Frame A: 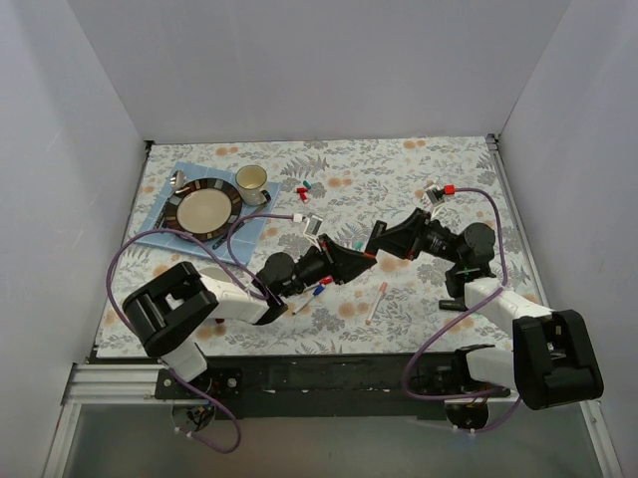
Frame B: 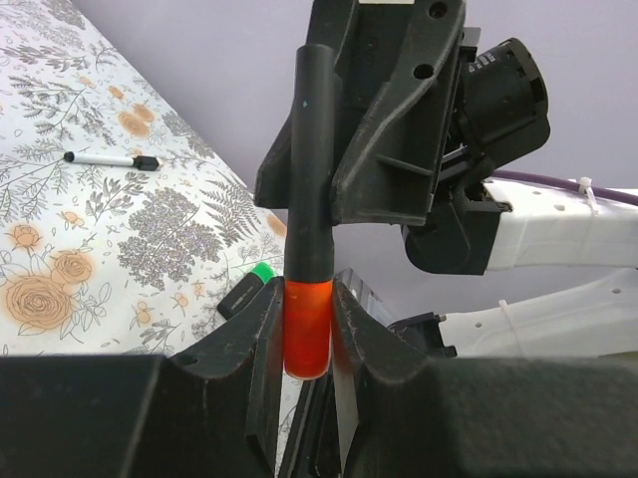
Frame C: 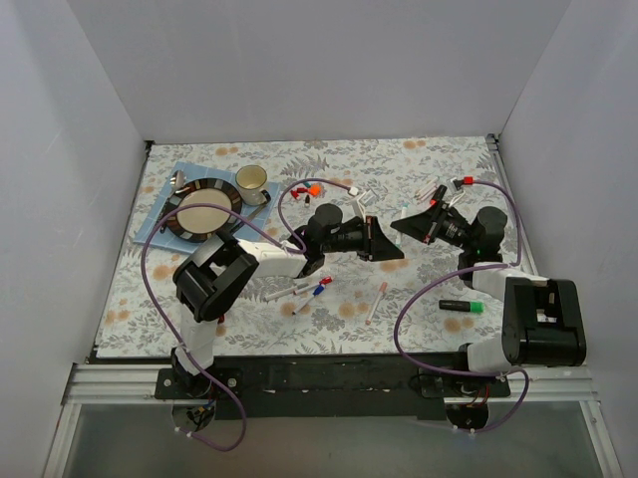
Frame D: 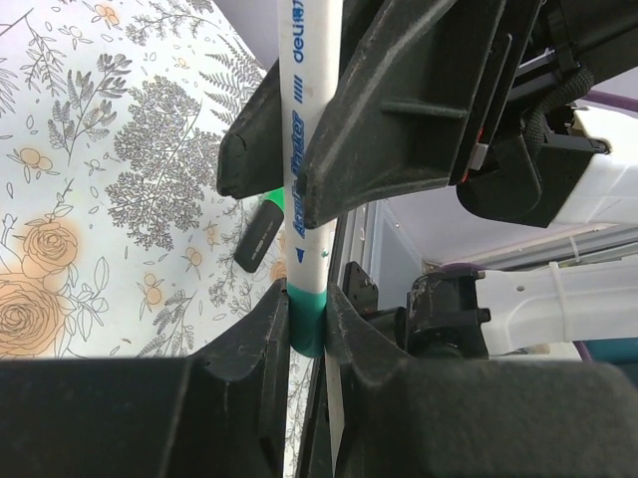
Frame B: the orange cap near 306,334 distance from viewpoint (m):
0.12
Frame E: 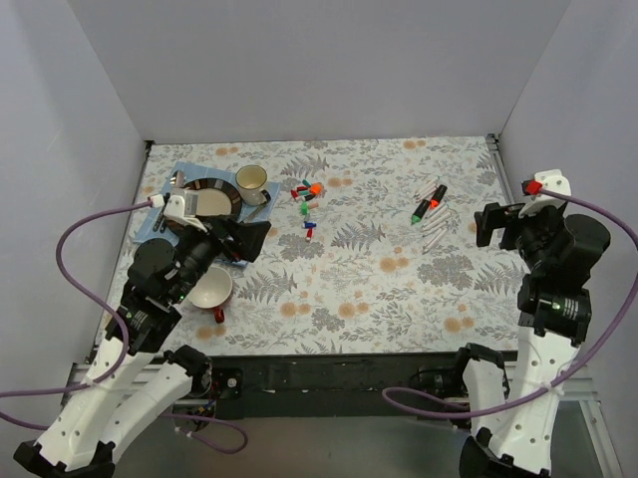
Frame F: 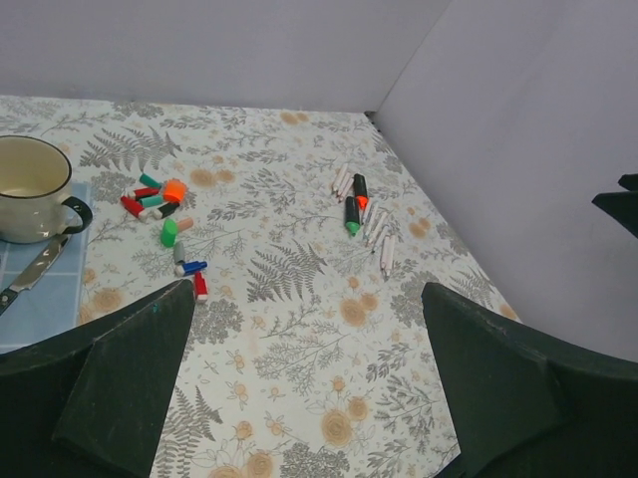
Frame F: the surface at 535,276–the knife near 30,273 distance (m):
0.84
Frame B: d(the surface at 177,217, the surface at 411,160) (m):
0.33
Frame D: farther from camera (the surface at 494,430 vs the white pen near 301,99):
white pen near 301,99
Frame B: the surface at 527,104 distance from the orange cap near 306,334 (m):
0.21
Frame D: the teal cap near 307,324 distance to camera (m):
0.12
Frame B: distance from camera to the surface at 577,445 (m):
0.03
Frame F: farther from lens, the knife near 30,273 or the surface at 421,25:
surface at 421,25
